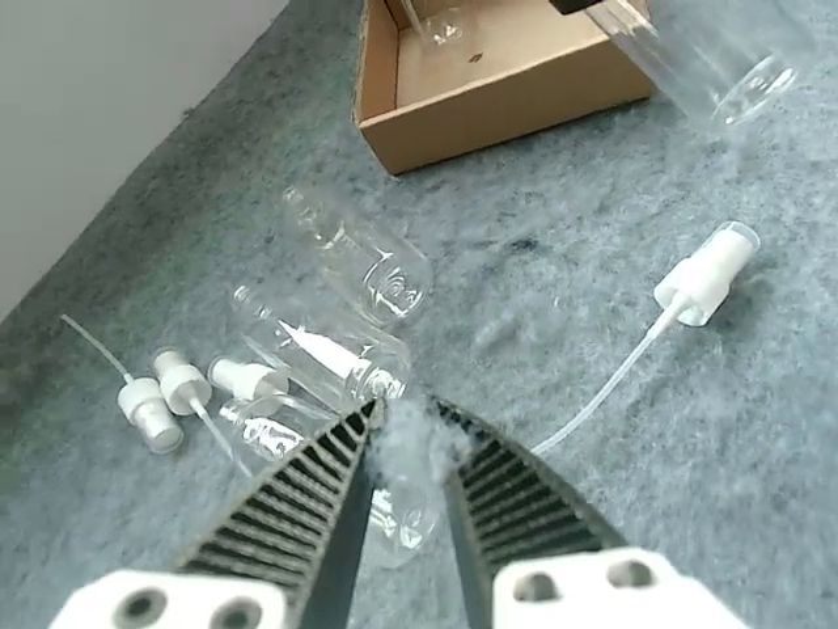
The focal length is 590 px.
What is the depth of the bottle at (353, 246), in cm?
33.2
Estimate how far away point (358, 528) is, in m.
0.108
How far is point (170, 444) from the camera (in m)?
0.310
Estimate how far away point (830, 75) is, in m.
0.269
